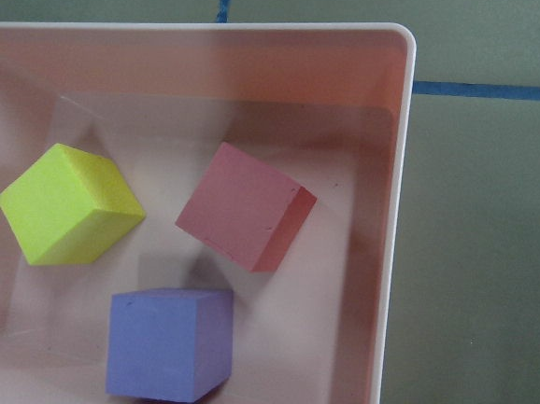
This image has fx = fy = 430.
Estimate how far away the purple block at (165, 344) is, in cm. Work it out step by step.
Physical size ≈ 8.1 cm
Endpoints: (109, 343), (230, 346)
Size in the image = √((230 − 109)² + (346 − 343)²) = 121 px
Depth = focal length × physical size / size in the image = 430 × 8.1 / 121 = 28.8 cm
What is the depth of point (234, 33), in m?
0.25
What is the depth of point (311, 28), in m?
0.24
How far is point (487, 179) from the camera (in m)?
0.30
